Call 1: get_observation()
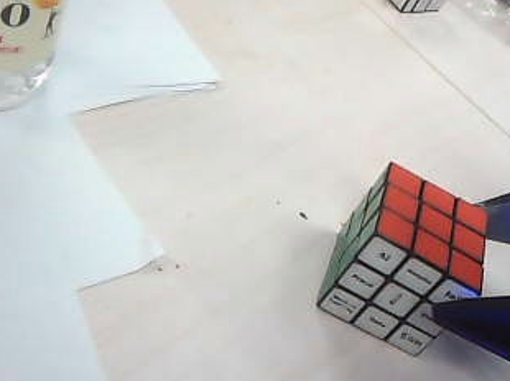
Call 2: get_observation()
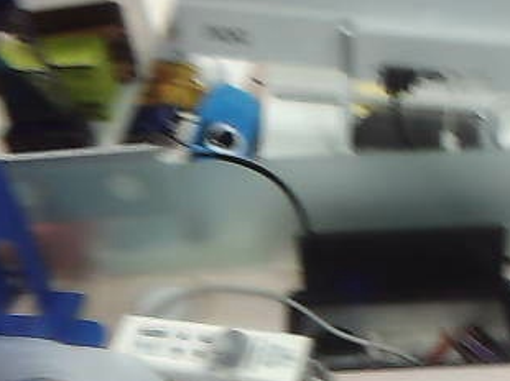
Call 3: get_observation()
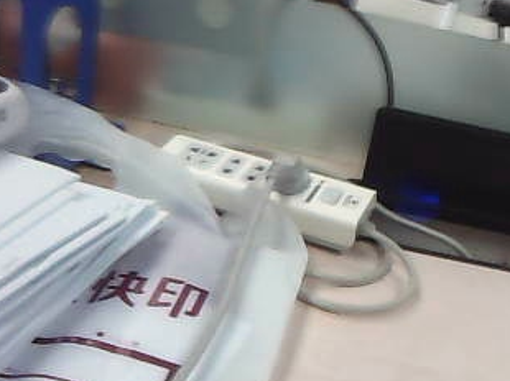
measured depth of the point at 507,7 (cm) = 83.5
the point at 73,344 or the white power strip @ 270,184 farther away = white power strip @ 270,184
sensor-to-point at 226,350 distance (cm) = 48.2
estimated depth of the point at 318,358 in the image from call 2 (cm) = 77.4
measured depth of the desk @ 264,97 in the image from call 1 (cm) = 44.8
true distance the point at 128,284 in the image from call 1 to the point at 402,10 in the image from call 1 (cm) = 37.8
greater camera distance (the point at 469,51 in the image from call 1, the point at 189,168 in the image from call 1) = point at 469,51 in the image from call 1
